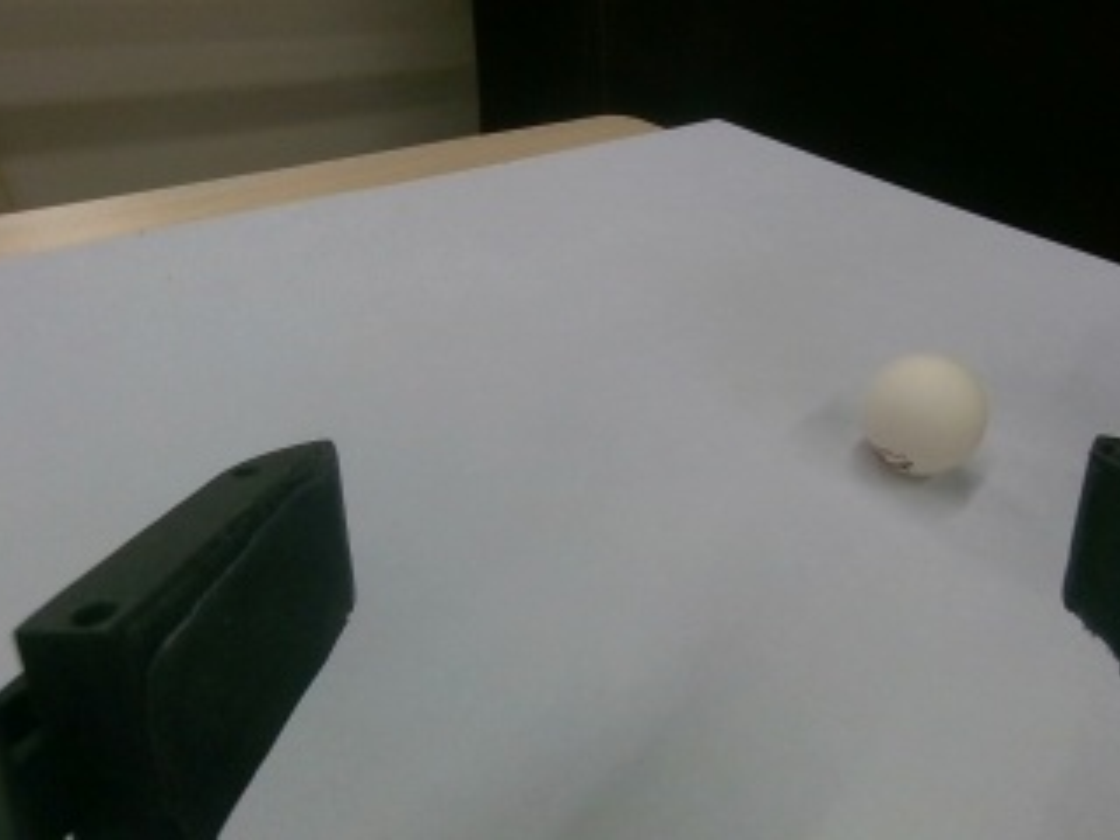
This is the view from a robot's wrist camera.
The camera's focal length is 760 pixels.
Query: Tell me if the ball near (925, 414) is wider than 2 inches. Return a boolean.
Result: false
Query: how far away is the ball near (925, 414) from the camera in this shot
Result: 9 inches
